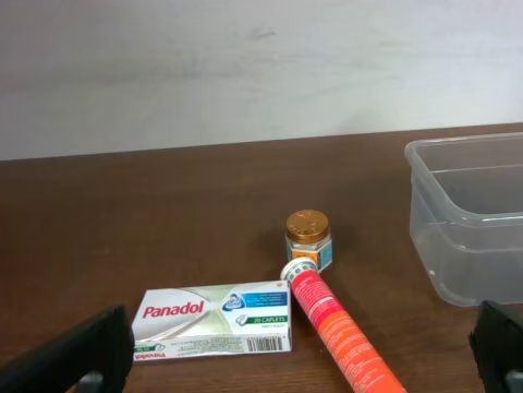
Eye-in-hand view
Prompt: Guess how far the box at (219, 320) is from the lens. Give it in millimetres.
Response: 265 mm or so.

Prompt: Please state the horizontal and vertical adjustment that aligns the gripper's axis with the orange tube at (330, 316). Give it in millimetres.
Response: Move 20 mm right and 120 mm down.

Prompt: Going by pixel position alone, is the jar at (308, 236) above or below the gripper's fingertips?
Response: In the photo, the jar at (308, 236) is above the gripper's fingertips.

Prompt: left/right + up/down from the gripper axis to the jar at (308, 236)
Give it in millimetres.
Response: It's 4 mm right and 97 mm down in the gripper's frame.

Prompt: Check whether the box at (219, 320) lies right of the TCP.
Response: No.

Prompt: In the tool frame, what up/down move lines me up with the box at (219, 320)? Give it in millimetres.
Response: The up/down offset of the box at (219, 320) from the tool axis, in gripper coordinates, is 127 mm down.

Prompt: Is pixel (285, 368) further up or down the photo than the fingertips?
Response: Pixel (285, 368) is further down in the photo.

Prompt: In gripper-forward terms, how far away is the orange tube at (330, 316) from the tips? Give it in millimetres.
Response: 125 mm.

